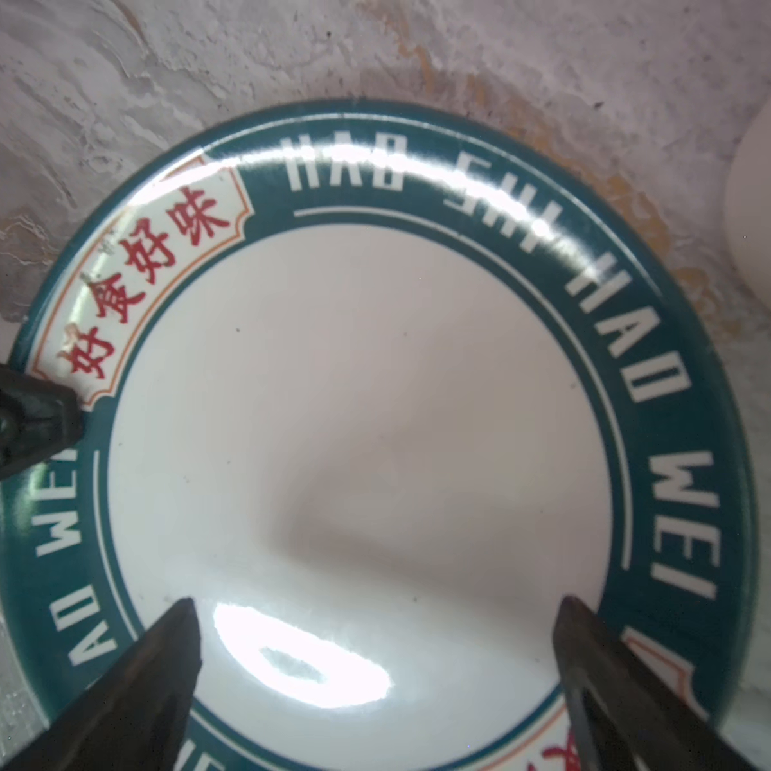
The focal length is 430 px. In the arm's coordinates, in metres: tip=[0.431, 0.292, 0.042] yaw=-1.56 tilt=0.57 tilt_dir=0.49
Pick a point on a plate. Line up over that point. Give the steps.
Plate: pixel (381, 354)
Where the gripper would land: (393, 589)
Error right in the picture ~ -0.003 m
Error up in the picture ~ 0.057 m
Picture right, in the arm's axes = (cos(yaw), sin(yaw)) = (cos(-1.56), sin(-1.56)) = (0.011, -1.000)
Picture up, in the arm's axes = (-sin(yaw), cos(yaw)) = (1.000, 0.011)
Move = error right * picture right + error up * picture up = -0.003 * (0.011, -1.000) + 0.057 * (1.000, 0.011) = (0.057, 0.004) m
New position = tip + move = (0.431, 0.292) + (0.057, 0.004) = (0.488, 0.296) m
Distance to move = sqrt(0.057**2 + 0.004**2) = 0.057 m
Already lined up (within 0.02 m)? 0.057 >= 0.02, so no
